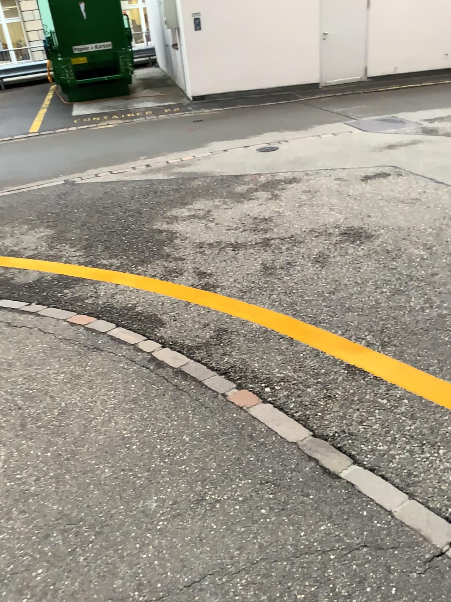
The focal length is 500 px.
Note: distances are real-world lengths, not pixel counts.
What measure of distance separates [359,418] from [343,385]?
0.22 m

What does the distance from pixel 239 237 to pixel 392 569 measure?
282 cm

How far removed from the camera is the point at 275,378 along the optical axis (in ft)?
7.64

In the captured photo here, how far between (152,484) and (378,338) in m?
1.33

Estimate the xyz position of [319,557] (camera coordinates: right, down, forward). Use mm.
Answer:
(287, 793, 1500)

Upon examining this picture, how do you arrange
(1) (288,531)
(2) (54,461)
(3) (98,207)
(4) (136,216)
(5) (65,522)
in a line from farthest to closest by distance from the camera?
(3) (98,207)
(4) (136,216)
(2) (54,461)
(5) (65,522)
(1) (288,531)

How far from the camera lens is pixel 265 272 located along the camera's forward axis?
3.32 metres

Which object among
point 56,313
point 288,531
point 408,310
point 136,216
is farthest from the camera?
point 136,216

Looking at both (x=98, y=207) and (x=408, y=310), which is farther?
(x=98, y=207)

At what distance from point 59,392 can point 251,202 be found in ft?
9.49

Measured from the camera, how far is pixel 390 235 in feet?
12.0

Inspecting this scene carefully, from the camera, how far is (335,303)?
286cm

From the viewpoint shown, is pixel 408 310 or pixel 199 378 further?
pixel 408 310

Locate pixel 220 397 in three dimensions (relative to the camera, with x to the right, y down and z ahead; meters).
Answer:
(-0.02, 0.46, 2.21)

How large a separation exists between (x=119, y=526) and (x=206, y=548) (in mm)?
311

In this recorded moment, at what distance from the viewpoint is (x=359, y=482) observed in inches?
68.1

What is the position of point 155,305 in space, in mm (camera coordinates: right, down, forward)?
(-429, 69, 3072)

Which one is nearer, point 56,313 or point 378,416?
point 378,416

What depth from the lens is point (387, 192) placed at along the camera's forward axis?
4551mm

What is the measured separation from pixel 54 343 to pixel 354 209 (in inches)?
108

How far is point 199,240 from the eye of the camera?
398 cm

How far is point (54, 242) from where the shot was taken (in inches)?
168

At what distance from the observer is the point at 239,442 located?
6.41 ft
